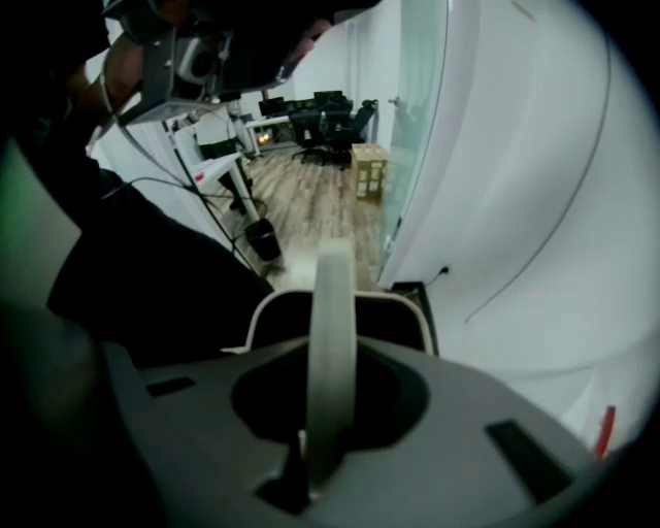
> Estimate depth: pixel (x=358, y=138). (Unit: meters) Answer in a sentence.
The camera is separated from pixel (x=358, y=138) by 2.003 meters.
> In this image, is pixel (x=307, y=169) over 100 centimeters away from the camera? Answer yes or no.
yes
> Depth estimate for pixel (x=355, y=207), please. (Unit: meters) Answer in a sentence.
The distance between the lens and pixel (x=355, y=207) is 1.553 meters.
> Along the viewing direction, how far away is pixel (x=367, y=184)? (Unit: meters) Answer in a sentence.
The camera sees pixel (x=367, y=184) at a depth of 1.522 meters.
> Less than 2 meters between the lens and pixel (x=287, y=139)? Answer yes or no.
no
